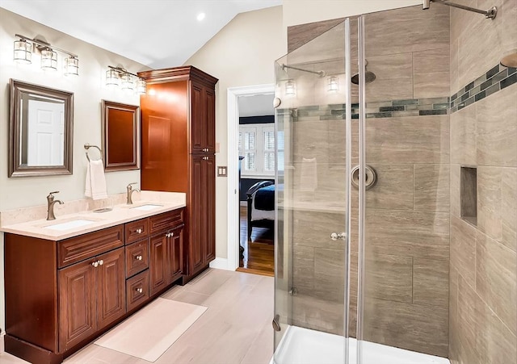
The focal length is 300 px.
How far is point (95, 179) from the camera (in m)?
2.719
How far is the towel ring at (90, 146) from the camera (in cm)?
272.7
